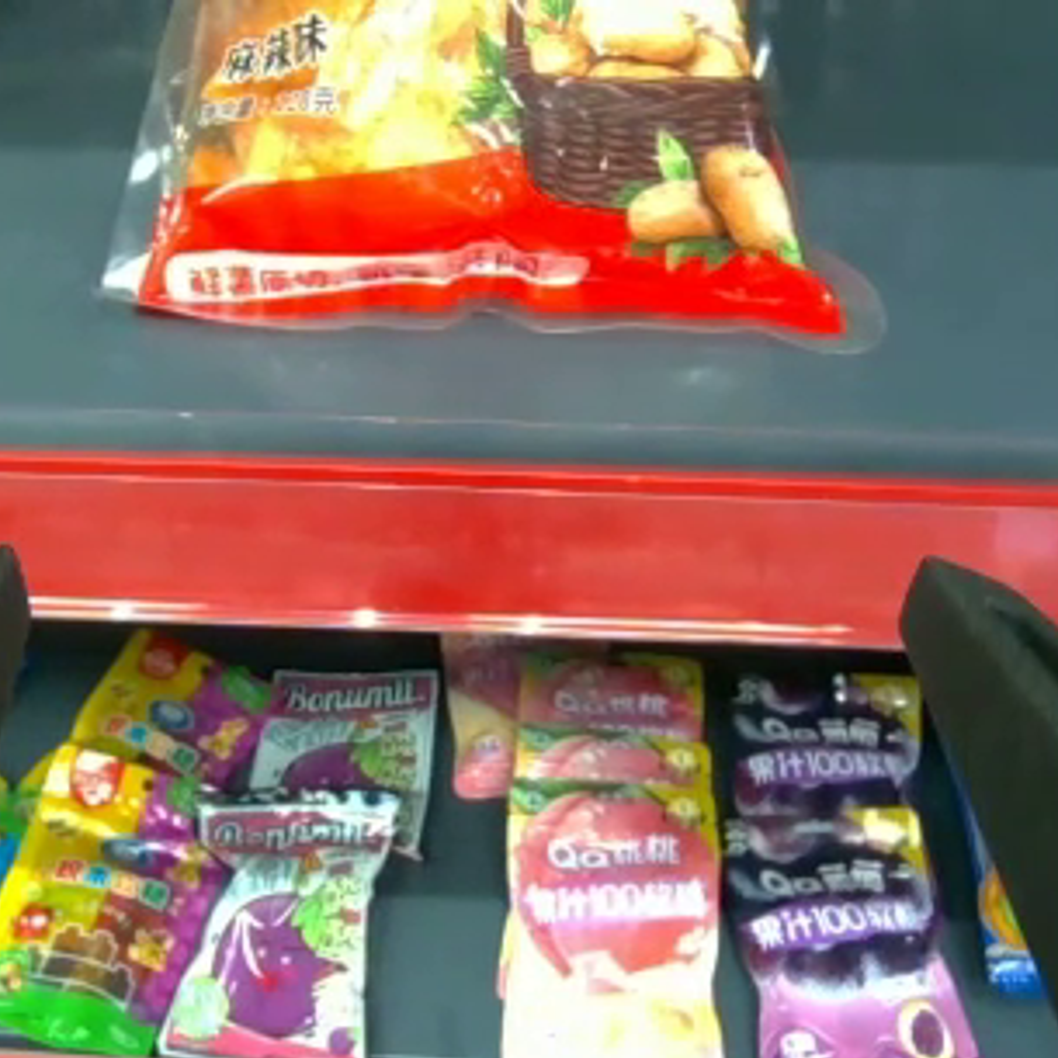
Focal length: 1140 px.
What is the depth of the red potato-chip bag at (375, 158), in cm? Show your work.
Physical span ≈ 16.4 cm
Opposite edges: (141, 150), (786, 173)
Span in pixels = √((786 − 141)² + (173 − 150)²) = 645 px
Depth = focal length × physical span ÷ span in pixels = 1140 × 16.4 ÷ 645 = 29.0 cm
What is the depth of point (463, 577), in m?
0.269
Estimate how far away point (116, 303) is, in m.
0.300
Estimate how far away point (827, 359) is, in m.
0.281
